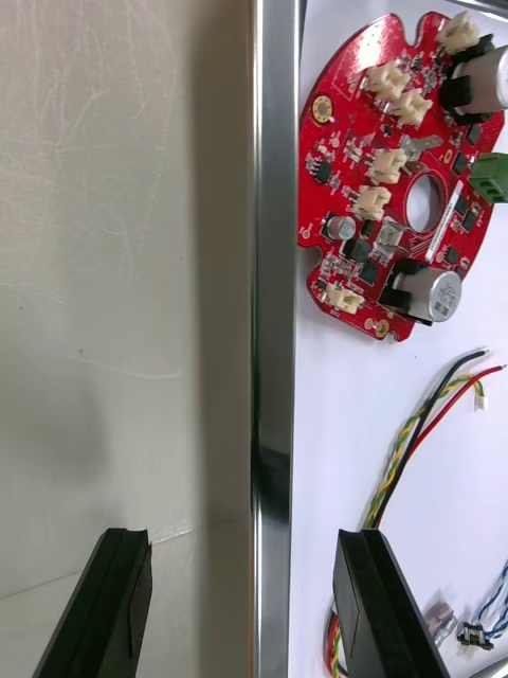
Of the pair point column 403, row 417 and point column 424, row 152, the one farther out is point column 403, row 417.
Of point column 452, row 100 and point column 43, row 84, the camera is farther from point column 452, row 100.
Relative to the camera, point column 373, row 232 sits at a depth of five inches.
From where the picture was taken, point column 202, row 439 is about five inches away.
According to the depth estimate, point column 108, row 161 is four inches from the camera.
